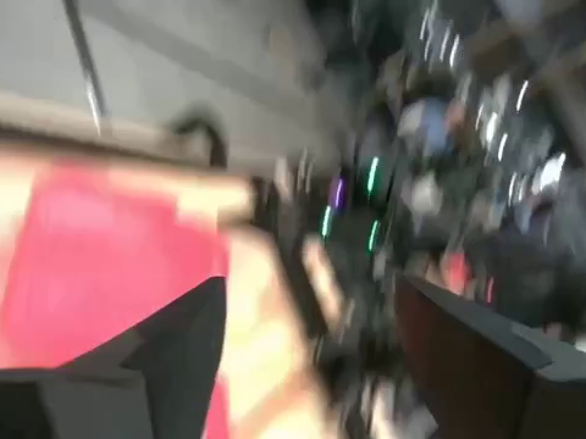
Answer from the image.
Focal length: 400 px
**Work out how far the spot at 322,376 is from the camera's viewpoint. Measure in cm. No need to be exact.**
Estimated at 67 cm.

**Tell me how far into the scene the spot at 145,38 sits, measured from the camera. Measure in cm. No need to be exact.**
That's 198 cm.

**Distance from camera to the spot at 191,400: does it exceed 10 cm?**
no

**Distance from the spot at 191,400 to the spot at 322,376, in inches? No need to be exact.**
Best guess: 25 in.

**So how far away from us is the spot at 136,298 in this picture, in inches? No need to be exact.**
The spot at 136,298 sits about 16 in away.

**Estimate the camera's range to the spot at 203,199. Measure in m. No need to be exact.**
It's 0.60 m away.

